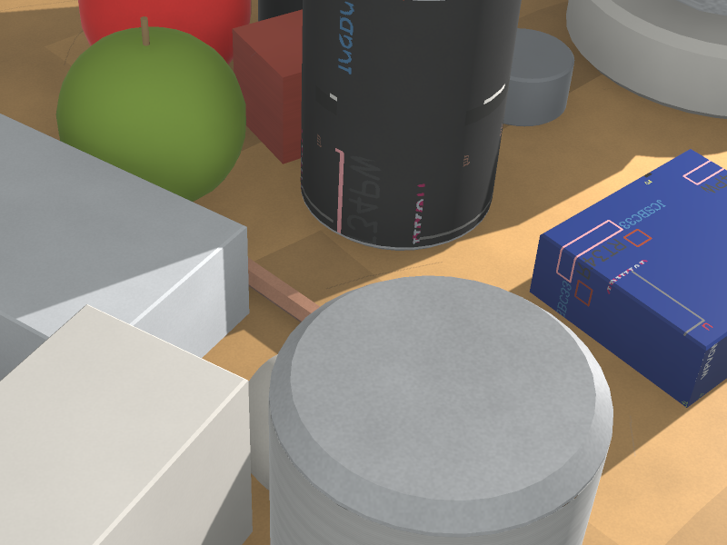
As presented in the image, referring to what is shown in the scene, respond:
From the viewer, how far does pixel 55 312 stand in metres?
0.35

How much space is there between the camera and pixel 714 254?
0.41m

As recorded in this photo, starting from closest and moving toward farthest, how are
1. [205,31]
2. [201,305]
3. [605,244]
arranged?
[201,305] < [605,244] < [205,31]

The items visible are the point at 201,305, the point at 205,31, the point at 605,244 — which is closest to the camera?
the point at 201,305

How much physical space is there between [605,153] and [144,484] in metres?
0.28

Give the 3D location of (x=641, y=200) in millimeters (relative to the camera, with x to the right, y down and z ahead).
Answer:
(98, -26, 427)

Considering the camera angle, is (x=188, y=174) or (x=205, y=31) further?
(x=205, y=31)

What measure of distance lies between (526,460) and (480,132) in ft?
0.71

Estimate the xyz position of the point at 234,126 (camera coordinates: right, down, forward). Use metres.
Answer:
(-0.046, -0.052, 0.432)

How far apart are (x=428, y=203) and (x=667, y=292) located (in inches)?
3.49

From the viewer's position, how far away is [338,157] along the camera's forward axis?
0.42 m

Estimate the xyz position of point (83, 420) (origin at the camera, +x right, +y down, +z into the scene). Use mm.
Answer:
(-68, 36, 291)

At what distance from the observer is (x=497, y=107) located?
418mm

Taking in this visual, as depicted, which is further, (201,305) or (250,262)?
(250,262)

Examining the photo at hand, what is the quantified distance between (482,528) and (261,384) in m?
0.14

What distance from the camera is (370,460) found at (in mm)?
213

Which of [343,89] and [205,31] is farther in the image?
[205,31]

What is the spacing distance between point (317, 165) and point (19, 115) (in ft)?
0.47

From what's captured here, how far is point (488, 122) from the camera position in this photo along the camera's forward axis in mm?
416

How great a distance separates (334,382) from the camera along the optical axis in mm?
226

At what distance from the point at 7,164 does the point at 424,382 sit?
229mm

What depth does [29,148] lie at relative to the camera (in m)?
0.41

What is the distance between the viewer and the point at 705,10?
0.52 metres
